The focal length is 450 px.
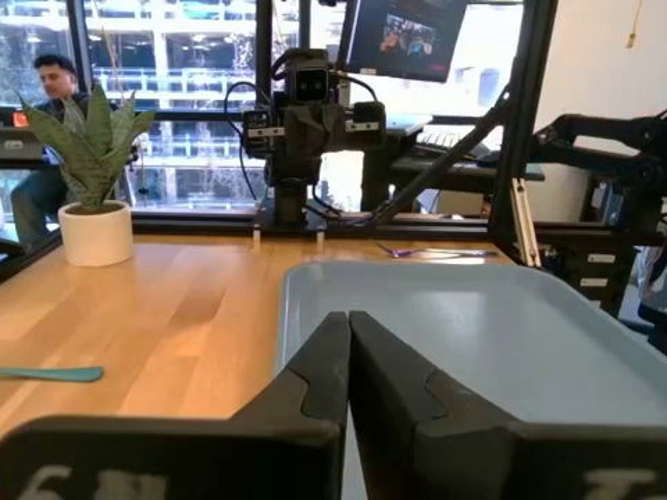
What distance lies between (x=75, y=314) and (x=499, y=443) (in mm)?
544

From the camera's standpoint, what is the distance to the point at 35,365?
0.394 m

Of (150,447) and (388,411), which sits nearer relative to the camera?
(150,447)

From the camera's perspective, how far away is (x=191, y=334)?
466 millimetres

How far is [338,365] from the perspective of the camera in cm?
7.5

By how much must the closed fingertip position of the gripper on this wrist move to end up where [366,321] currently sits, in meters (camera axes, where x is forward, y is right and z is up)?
(-0.012, 0.005, 0.005)

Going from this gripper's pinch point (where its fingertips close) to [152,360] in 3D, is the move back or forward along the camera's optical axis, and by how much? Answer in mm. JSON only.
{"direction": "forward", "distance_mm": 306}

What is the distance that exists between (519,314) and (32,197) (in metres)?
2.277

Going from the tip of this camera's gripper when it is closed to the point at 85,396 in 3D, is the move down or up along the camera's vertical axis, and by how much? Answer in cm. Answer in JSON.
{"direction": "down", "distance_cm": 10.2}

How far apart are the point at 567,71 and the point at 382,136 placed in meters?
2.317

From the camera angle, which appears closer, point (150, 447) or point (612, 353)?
point (150, 447)

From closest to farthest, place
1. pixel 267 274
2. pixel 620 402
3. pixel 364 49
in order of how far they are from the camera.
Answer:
1. pixel 620 402
2. pixel 267 274
3. pixel 364 49

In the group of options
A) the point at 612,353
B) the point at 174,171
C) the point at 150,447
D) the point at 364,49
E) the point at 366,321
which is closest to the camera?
the point at 150,447

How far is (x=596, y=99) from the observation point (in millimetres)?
2505

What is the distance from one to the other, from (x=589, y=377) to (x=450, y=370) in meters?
0.129

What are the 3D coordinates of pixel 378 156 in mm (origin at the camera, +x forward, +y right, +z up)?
(1092, 106, 225)

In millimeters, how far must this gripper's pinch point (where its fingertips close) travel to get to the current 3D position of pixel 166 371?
342

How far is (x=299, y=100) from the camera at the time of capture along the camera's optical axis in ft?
1.955

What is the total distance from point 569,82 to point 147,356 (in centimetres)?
268.9

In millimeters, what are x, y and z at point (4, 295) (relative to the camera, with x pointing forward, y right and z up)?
(520, -403, -55)

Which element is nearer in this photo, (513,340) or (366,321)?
(366,321)

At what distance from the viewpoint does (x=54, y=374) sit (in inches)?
15.08

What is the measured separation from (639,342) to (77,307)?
0.601 m

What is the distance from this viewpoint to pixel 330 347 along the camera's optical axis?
8.3cm

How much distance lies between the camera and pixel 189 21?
2624 mm

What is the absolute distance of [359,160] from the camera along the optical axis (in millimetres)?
1099

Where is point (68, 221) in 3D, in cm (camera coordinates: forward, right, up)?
(58.0, -35.7, 3.9)
